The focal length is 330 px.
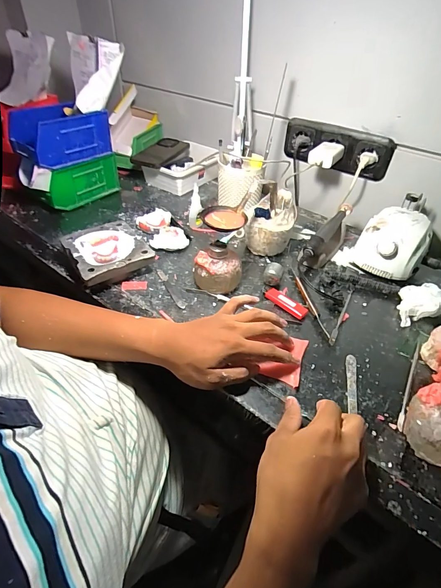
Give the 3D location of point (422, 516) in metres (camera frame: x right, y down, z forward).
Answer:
(0.192, 0.212, 0.310)

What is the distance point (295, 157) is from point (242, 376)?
53.1cm

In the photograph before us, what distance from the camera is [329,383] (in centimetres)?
41.2

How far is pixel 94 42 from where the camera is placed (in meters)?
0.582

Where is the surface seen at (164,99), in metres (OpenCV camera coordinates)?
(-0.144, -0.498, 0.839)

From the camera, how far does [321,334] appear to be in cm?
47.1

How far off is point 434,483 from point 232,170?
1.813ft

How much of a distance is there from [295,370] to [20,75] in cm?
77.2

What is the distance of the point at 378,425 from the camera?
37.2 centimetres

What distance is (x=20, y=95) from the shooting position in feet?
2.209

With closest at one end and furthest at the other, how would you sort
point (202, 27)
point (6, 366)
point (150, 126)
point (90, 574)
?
point (90, 574), point (6, 366), point (202, 27), point (150, 126)

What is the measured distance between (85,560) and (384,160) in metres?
0.712

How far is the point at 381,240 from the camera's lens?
0.545 meters

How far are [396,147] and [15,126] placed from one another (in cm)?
69.7

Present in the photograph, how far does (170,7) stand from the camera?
0.740 m

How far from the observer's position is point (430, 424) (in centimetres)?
32.3

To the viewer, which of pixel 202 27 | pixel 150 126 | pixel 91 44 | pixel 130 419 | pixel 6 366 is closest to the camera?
pixel 6 366

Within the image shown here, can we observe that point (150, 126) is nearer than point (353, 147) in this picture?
No

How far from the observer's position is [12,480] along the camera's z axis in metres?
0.217

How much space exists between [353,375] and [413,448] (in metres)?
0.098

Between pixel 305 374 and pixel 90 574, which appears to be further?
pixel 305 374

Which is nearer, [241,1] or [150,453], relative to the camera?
[150,453]

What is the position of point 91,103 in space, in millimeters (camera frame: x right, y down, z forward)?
(-239, -354, 606)
